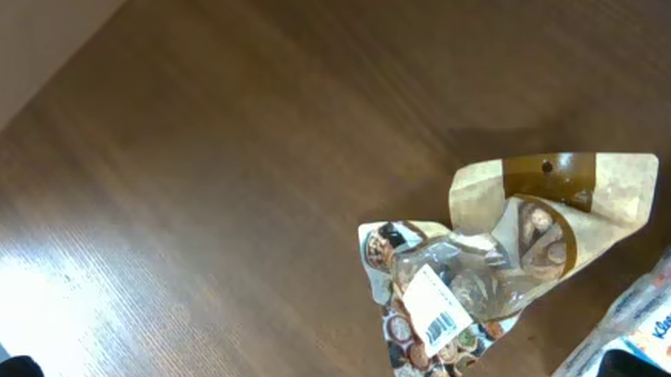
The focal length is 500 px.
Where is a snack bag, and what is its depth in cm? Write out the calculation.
Pixel: (547, 206)
Endpoints: (383, 317), (657, 163)
Span in the image = sqrt((657 - 383)^2 + (317 - 163)^2) = 314 px
Physical span ≈ 20.5 cm
Depth = focal length * physical span / span in the image = 500 * 20.5 / 314 = 32.6 cm
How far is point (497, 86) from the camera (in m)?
0.42
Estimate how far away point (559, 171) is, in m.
0.37
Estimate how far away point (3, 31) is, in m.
0.42
